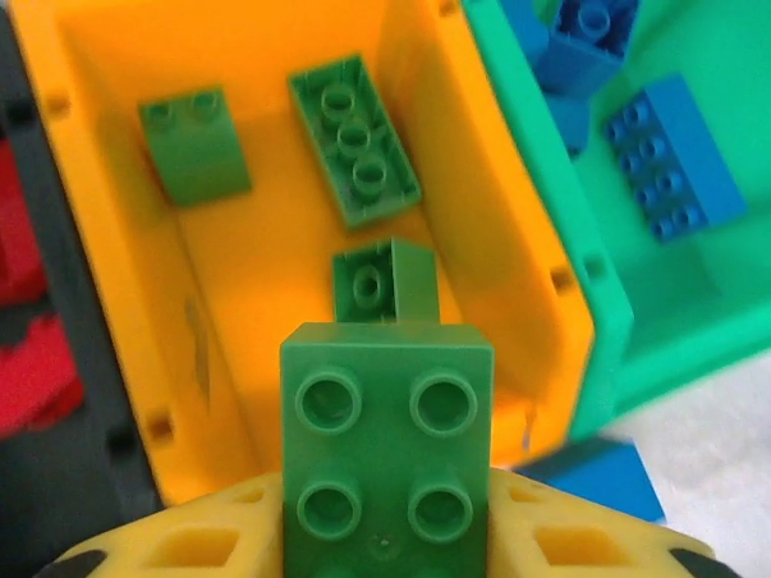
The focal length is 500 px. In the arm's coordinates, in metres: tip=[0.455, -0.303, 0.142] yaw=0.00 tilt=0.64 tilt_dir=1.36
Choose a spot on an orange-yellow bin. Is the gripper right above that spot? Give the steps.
Orange-yellow bin: at (267, 306)
Spot straight below the gripper: (385, 498)
Offset right in the image ≈ -0.030 m
Offset up in the image ≈ 0.054 m
Image right, in the arm's axes = (cos(yaw), sin(yaw)) = (cos(0.00), sin(0.00)) = (1.000, 0.000)
Image up, in the arm's axes = (-sin(yaw), cos(yaw)) = (0.000, 1.000)
Move = offset right × image right + offset up × image up = -0.030 × (1.000, 0.000) + 0.054 × (0.000, 1.000) = (-0.030, 0.054) m
Goal = tip + move = (0.455, -0.303) + (-0.030, 0.054) = (0.425, -0.249) m
Length of the move = √((-0.030)² + 0.054²) = 0.062 m
Lined up (within 0.02 m)? 0.062 ≥ 0.02, so no
